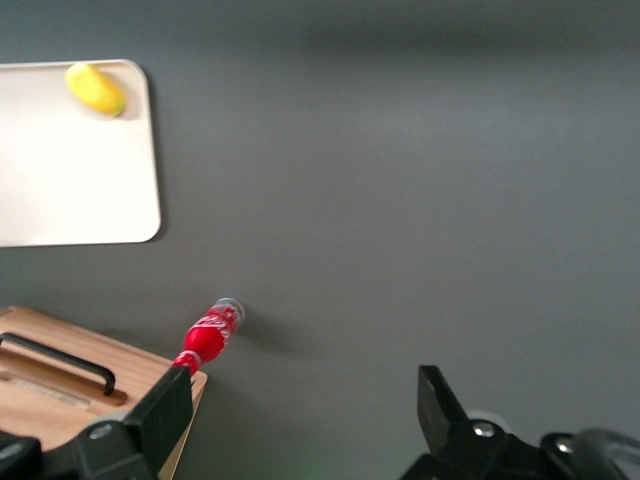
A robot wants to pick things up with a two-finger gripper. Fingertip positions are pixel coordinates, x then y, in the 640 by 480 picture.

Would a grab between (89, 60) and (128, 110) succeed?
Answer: Yes

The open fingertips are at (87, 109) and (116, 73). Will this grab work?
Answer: Yes

